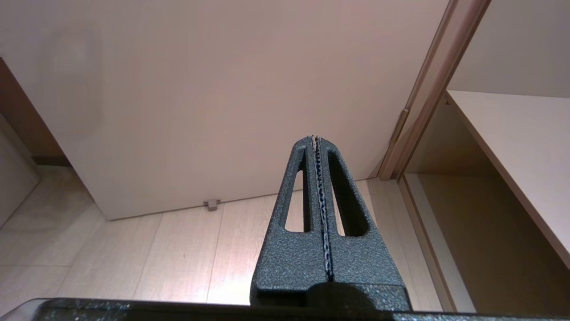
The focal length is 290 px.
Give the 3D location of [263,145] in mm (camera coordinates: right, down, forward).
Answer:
(-63, -41, 799)

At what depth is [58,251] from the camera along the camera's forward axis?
2.587 feet

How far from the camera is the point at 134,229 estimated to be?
0.837 metres

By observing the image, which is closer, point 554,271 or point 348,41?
point 348,41

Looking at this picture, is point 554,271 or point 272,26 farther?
point 554,271

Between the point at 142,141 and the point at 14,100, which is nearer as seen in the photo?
the point at 142,141

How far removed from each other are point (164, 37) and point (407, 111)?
2.214ft

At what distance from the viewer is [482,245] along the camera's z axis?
0.836 m

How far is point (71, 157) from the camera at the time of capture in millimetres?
651

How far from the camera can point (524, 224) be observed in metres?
0.878

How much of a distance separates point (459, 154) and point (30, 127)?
1399 mm

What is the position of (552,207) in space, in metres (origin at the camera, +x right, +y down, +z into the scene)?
(0.507, 0.090, 0.532)

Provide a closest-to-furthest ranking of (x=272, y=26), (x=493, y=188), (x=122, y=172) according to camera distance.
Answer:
1. (x=272, y=26)
2. (x=122, y=172)
3. (x=493, y=188)

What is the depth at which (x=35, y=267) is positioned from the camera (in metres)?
0.757

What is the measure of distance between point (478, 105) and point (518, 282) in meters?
0.501

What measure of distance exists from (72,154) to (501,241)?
3.886ft

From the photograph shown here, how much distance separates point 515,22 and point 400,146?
429 millimetres

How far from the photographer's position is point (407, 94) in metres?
0.811

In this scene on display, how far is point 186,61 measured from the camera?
567 mm

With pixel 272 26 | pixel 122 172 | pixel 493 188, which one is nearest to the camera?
pixel 272 26

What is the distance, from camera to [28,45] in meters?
0.470

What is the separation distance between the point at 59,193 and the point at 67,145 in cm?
41.6

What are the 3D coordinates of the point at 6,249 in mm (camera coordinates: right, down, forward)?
(-789, 253, 790)
